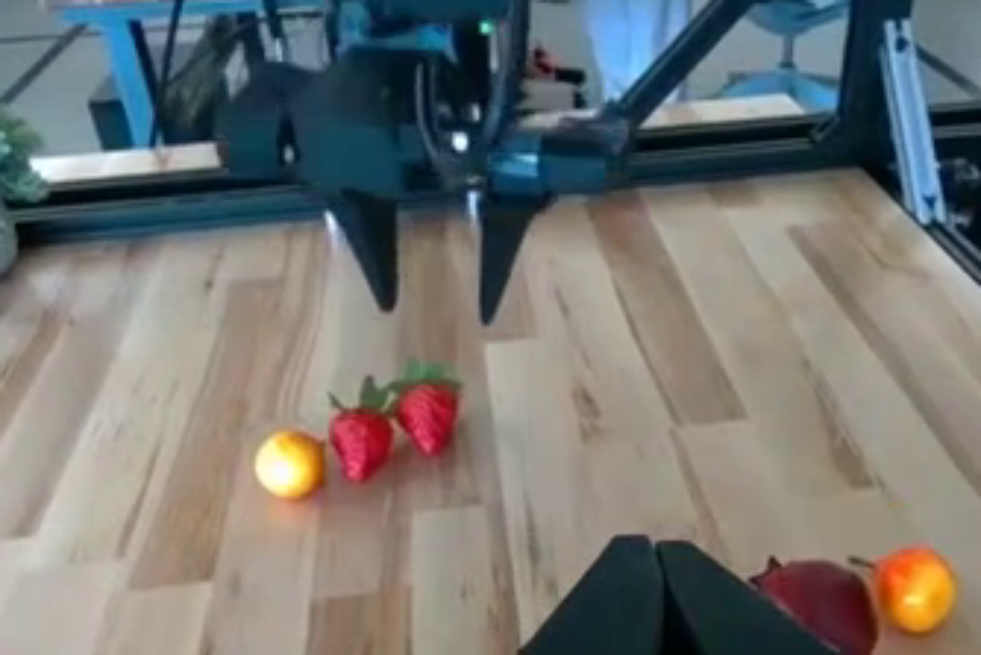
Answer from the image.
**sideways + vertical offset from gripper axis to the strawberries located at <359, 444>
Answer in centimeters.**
Left: 11.2 centimeters and down: 11.0 centimeters

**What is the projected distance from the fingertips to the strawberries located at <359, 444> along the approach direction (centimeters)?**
34.0 centimeters

